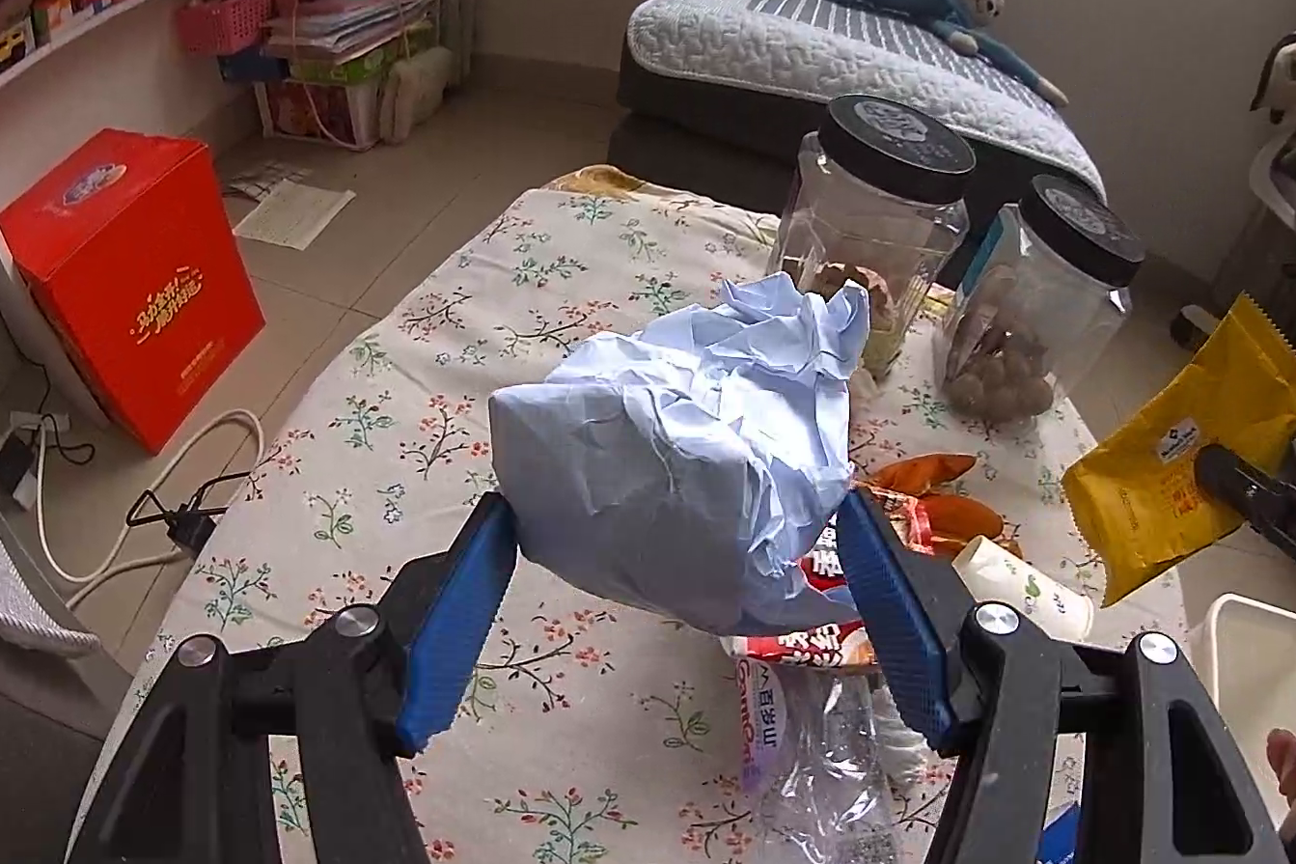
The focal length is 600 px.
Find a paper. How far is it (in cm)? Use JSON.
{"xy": [675, 466], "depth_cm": 9.6}
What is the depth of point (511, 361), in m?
0.356
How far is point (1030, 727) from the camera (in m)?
0.049
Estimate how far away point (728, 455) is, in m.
0.095
